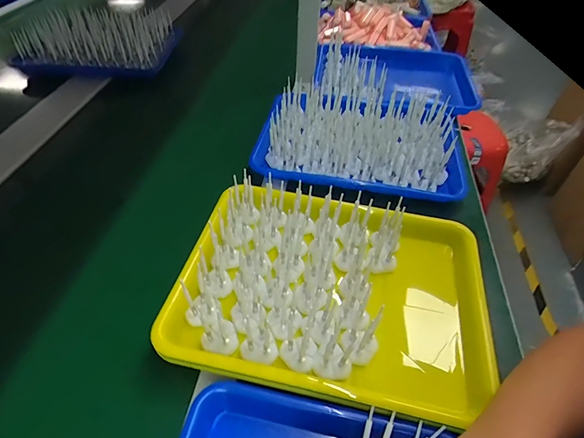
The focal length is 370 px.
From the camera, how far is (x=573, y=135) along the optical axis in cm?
122.1

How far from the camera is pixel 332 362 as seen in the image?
0.365 meters

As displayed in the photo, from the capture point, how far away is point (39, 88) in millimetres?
831

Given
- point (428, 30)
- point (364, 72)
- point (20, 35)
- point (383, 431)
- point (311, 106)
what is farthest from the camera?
point (428, 30)

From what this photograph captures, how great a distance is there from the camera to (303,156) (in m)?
0.604

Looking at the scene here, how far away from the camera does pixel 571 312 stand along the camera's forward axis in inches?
48.51

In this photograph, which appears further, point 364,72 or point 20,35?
point 20,35

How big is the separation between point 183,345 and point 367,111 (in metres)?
0.498

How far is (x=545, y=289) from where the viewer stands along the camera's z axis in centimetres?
126.5

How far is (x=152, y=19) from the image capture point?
2.988 feet

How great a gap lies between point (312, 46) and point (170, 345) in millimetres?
630

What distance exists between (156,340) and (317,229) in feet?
0.747

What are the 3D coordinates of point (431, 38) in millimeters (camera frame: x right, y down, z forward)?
(353, -457, 933)

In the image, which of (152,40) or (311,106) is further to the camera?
(152,40)

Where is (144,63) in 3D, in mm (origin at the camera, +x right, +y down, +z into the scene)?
(-322, -340, 805)

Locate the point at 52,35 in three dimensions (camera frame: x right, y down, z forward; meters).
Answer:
(-0.538, -0.412, 0.829)

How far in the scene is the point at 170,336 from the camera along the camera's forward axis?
367 mm

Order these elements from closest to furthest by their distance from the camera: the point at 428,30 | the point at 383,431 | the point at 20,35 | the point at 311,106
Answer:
the point at 383,431
the point at 311,106
the point at 20,35
the point at 428,30

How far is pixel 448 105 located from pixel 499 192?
1.163 metres

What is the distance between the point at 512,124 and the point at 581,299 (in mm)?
670

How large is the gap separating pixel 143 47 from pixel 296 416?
0.800 meters

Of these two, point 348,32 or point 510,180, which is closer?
point 348,32

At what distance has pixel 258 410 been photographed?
34.4 cm
